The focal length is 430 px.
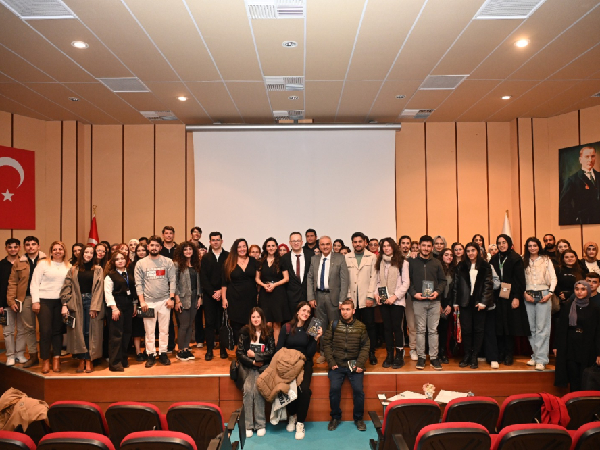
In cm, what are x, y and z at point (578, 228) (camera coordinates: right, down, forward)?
(472, 5, 720)

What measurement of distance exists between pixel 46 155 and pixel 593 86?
885cm

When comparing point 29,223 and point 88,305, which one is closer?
point 88,305

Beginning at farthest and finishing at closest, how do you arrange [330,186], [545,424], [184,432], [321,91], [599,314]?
[330,186] → [321,91] → [599,314] → [184,432] → [545,424]

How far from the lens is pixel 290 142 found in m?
7.85

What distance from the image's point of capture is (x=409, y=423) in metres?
3.08

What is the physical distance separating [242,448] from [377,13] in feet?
13.9

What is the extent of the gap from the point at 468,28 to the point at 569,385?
3949 millimetres

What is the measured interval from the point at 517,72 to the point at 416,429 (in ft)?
15.6

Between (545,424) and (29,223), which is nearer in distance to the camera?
(545,424)

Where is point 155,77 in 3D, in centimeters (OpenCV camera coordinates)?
(-193, -196, 576)

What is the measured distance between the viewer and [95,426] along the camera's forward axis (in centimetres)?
294

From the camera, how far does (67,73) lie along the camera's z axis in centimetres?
560

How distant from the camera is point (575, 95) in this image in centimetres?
650

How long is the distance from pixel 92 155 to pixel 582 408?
323 inches

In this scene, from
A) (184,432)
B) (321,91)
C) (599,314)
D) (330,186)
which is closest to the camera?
(184,432)

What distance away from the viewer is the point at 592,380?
4192 millimetres

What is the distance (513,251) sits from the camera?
4.94 metres

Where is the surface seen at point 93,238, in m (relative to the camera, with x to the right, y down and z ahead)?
(-3.70, 0.24, 7.78)

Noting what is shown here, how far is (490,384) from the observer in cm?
472

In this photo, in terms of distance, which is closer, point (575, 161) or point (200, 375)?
point (200, 375)

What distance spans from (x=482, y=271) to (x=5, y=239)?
7.16 m

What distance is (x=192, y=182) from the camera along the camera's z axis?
8.16m
